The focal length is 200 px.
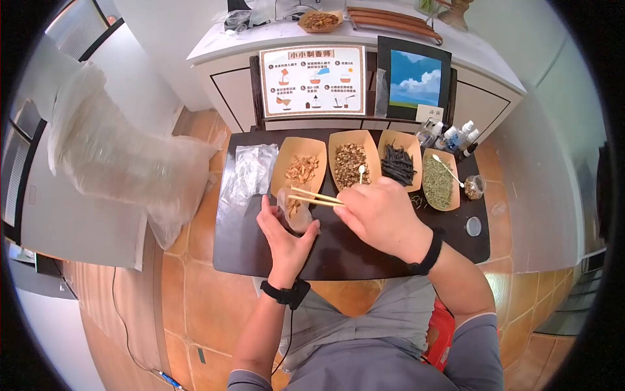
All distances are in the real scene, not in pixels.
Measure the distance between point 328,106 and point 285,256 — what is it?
0.413 m

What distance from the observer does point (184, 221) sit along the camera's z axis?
1.056 metres

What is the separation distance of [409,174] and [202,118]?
146.7cm

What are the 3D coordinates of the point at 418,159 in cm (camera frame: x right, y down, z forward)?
(29.0, -8.6, 45.7)

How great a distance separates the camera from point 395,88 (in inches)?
18.41

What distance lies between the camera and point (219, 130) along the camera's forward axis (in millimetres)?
1250

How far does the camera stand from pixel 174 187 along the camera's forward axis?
85.9 cm

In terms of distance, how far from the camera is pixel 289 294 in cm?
39.1

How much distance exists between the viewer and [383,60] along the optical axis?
16.56 inches

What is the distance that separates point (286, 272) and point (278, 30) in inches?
24.55

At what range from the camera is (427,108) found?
47.8cm

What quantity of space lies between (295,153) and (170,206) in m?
0.818

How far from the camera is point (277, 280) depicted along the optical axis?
1.194 feet

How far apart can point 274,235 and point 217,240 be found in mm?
191

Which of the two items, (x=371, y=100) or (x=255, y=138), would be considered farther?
(x=255, y=138)

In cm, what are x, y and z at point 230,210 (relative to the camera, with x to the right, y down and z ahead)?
(-18.9, 4.3, 46.8)

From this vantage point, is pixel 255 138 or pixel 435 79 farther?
pixel 255 138

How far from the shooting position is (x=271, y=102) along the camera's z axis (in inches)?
20.70

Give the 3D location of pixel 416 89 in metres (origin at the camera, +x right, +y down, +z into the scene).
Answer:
(0.317, -0.298, 0.455)

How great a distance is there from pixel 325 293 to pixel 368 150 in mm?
809

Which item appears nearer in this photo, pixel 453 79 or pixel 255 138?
pixel 453 79
